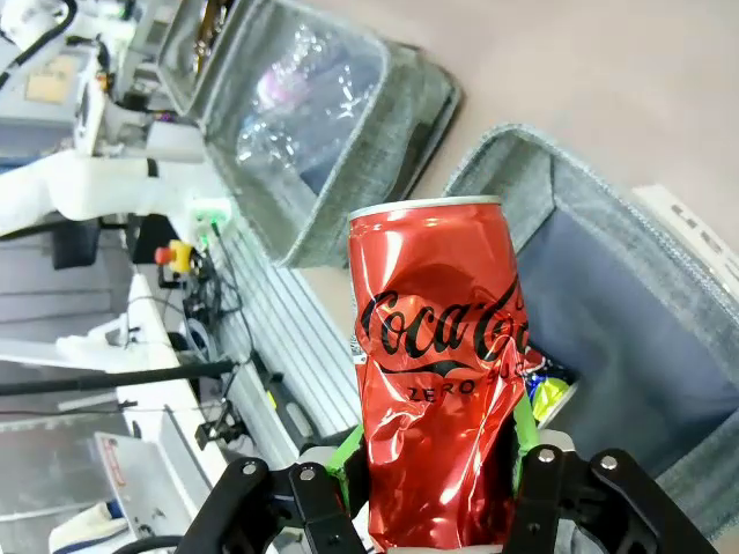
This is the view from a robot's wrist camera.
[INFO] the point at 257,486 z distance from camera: 9.3 centimetres.
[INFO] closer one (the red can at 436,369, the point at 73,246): The red can at 436,369.
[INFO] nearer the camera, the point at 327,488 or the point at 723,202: The point at 327,488.
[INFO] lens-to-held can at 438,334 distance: 10.1 centimetres.
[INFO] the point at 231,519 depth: 8.2 centimetres.
